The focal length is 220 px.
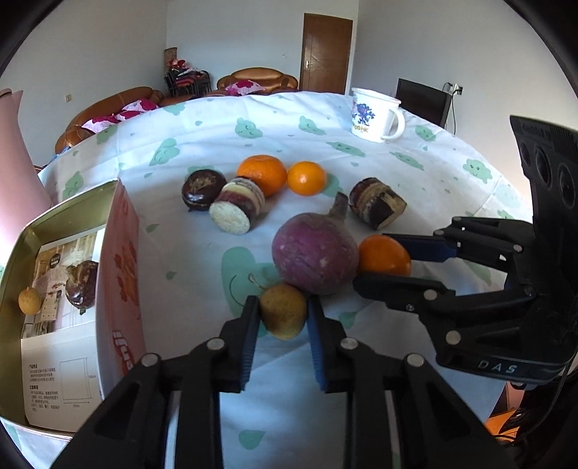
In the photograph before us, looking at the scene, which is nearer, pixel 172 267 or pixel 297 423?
pixel 297 423

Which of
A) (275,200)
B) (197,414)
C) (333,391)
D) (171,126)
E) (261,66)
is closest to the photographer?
(197,414)

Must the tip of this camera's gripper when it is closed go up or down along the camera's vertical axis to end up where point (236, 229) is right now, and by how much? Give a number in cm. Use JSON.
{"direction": "up", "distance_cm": 4.8}

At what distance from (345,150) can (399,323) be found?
264 millimetres

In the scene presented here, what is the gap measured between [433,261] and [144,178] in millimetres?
322

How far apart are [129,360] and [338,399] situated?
0.109 meters

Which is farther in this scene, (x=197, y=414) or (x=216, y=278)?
(x=216, y=278)

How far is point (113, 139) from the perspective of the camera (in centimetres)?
25.6

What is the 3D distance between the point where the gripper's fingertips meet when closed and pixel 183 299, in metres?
0.064

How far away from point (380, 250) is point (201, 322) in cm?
11.6

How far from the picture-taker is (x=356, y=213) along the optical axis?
191 millimetres

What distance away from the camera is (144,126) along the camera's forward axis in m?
0.279

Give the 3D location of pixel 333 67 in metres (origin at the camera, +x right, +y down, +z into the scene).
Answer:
(0.946, -3.310, 2.993)

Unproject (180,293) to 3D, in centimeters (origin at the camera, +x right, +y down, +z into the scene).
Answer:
(-6.8, 3.1, 13.4)

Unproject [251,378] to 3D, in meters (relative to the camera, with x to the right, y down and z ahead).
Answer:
(-0.016, 0.069, 0.100)

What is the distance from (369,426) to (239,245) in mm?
145

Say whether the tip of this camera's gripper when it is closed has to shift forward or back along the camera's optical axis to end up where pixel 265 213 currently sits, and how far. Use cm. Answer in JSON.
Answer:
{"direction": "forward", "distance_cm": 6.1}

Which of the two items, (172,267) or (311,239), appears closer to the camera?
(311,239)

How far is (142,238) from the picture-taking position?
16.6 cm

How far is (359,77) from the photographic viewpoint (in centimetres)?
280.2

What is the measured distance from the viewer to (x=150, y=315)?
0.397 feet

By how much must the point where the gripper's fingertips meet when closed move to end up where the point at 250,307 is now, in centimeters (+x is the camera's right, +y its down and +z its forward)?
(-1.5, -0.5, -2.7)

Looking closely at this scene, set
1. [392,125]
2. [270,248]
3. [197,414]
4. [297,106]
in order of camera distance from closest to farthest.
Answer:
1. [197,414]
2. [270,248]
3. [392,125]
4. [297,106]

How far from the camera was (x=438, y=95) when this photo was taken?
36.48 inches

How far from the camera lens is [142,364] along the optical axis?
0.060m

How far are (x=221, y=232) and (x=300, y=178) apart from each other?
0.086 meters

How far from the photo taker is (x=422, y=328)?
0.121 metres
